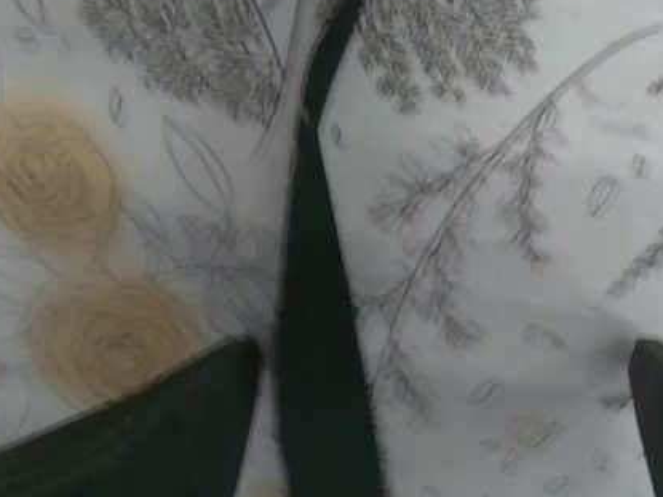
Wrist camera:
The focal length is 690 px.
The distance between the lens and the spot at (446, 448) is 16.1 cm.
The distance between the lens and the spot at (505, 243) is 13.9 cm.
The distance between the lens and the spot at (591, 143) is 12.8 cm.
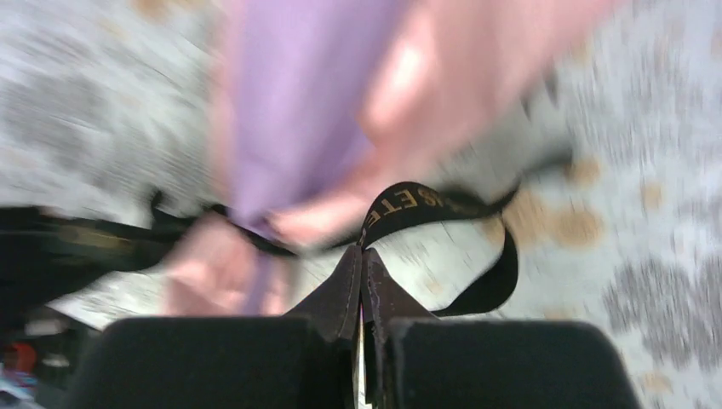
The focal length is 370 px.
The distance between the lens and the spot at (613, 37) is 23.8 cm.
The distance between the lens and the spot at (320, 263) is 31.0 cm.
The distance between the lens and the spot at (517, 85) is 25.6 cm.
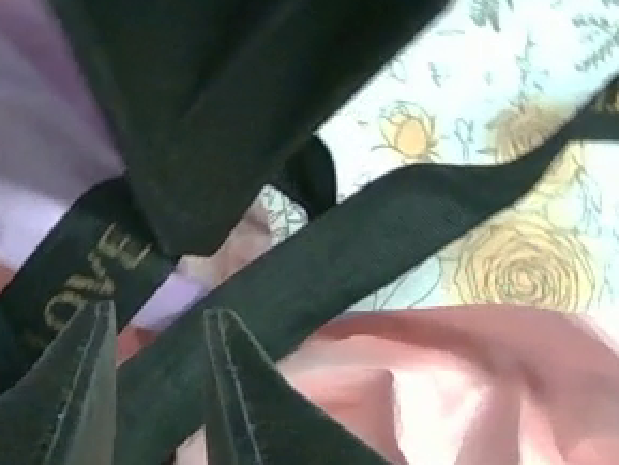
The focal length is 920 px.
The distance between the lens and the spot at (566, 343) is 17.6 cm.
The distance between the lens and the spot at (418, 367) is 19.9 cm.
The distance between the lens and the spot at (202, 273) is 20.3 cm.
